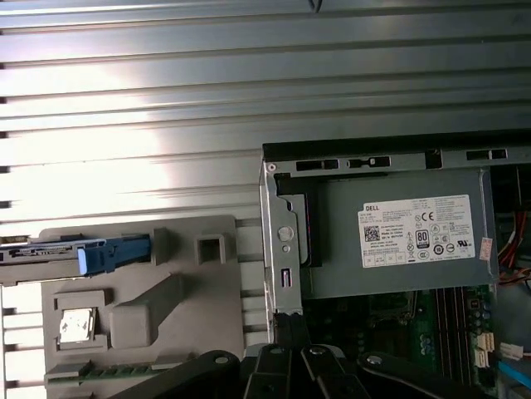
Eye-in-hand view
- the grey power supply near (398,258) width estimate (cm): 7.7
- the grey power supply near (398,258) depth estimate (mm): 217
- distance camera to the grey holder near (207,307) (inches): 14.3
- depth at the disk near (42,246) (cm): 22.0
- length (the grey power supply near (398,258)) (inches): 4.7
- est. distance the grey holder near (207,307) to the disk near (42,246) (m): 0.187
